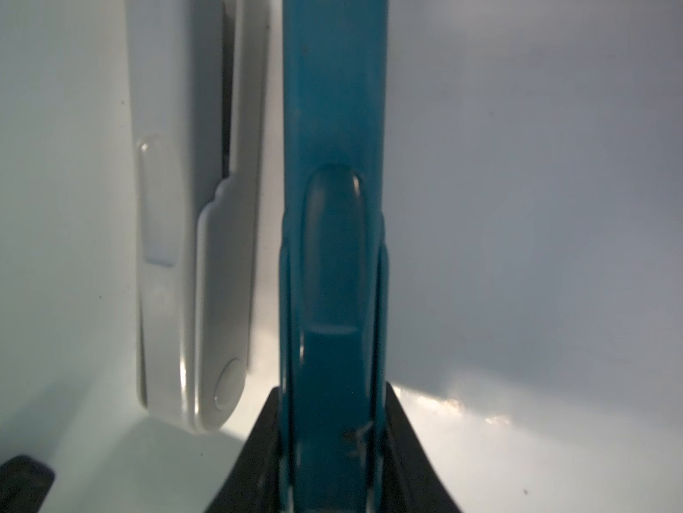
Estimate, in the real 3D scene, the distance from the point at (638, 79) to the grey plier at pixel (191, 223). In inches, please. Use a full sentence.
As the crow flies, the point at (638, 79) to the grey plier at pixel (191, 223) is 4.8 inches.
Is the camera more than 5 inches away from the grey plier at pixel (191, 223)? Write 1 for yes and 0 for no.
0
What's the z-distance of the point at (78, 255) from the camera, in inches? Use a full sentence.
In camera coordinates, the point at (78, 255) has a depth of 3.4 inches.
Taking depth into account, what's the distance between the point at (229, 95) and the point at (654, 131), in inches? Use a full sentence.
The estimated distance from the point at (654, 131) to the point at (229, 95) is 4.4 inches.
At what distance from the camera does the point at (513, 117) appear, in inches? Use a full sentence.
Measured from the camera, the point at (513, 117) is 3.3 inches away.
Could you check if the point at (638, 79) is closer to the camera than 5 inches? Write 1 for yes and 0 for no.
1
How long would a straight line from the point at (167, 161) to the point at (25, 309) be, in inches? Use a full sentence.
distance from the point at (167, 161) to the point at (25, 309) is roughly 2.5 inches
How far does the point at (78, 255) sit from the point at (513, 117), in inches? Reply in plain English.
Straight-line distance, the point at (513, 117) to the point at (78, 255): 5.5 inches.
